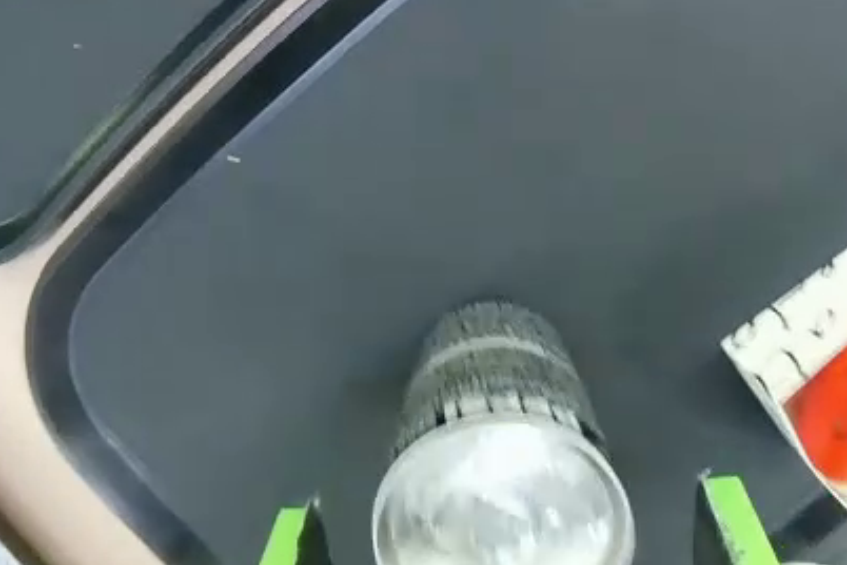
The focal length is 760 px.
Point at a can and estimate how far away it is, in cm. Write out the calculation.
Pixel: (502, 492)
Opposite edges: (372, 527), (601, 437)
Size in pixels = √((601 - 372)² + (527 - 437)²) = 246 px
Real size ≈ 4.8 cm
Depth = focal length · real size / size in pixels = 760 · 4.8 / 246 = 14.8 cm
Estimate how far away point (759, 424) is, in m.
0.261
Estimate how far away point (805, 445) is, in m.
0.202
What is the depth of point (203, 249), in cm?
24.7
